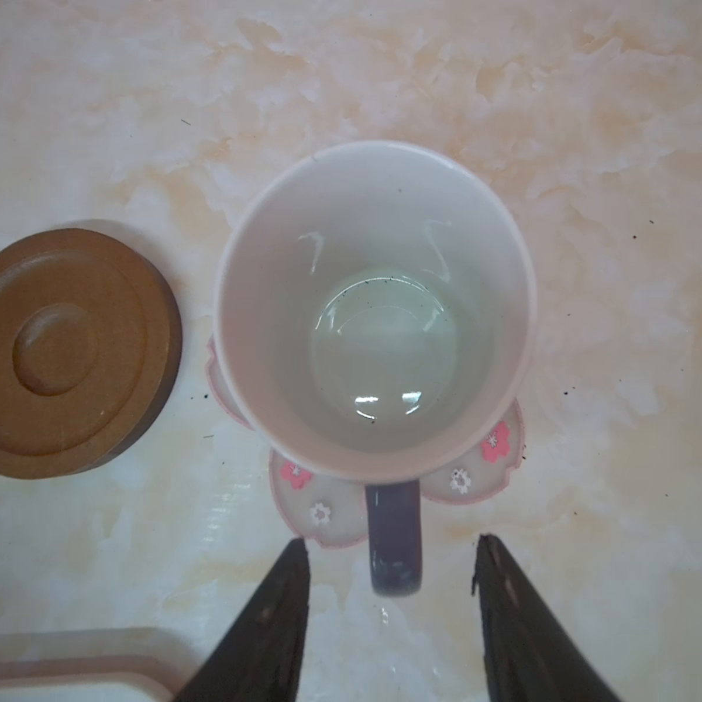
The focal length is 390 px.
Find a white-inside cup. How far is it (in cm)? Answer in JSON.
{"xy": [349, 210], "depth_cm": 13.2}
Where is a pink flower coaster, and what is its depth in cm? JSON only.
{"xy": [322, 508], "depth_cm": 17.7}
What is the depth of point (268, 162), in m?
0.213
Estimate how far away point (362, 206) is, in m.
0.132
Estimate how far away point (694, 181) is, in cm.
21.0
